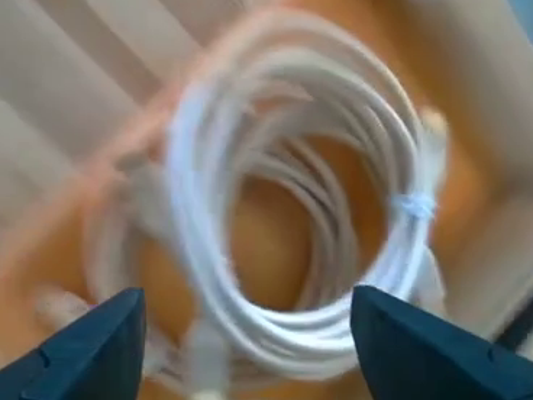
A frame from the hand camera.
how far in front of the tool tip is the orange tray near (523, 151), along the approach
15.6 centimetres in the pointing direction.
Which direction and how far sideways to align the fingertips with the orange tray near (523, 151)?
For the orange tray near (523, 151): 15.9 centimetres to the right.
